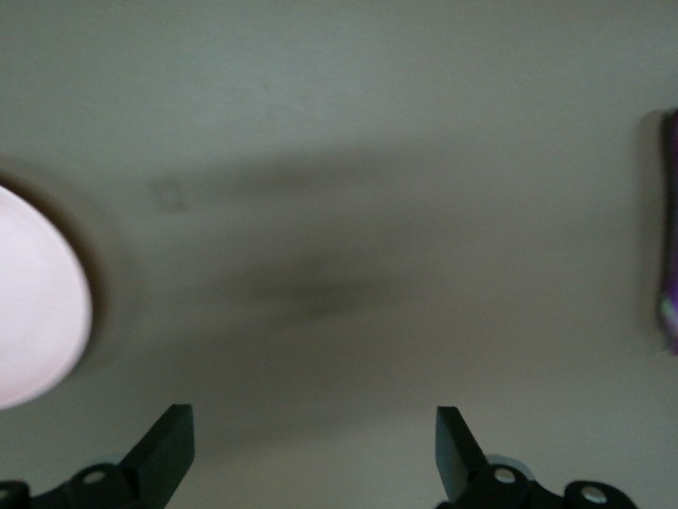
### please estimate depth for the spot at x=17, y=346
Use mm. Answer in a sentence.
The spot at x=17, y=346 is at a depth of 340mm.

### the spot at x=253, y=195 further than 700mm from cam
no

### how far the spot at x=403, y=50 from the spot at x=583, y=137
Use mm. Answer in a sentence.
The distance separating the spot at x=403, y=50 and the spot at x=583, y=137 is roughly 177mm.

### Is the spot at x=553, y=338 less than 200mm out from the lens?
no

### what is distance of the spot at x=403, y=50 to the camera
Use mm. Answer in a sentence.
Relative to the camera, the spot at x=403, y=50 sits at a depth of 316mm.

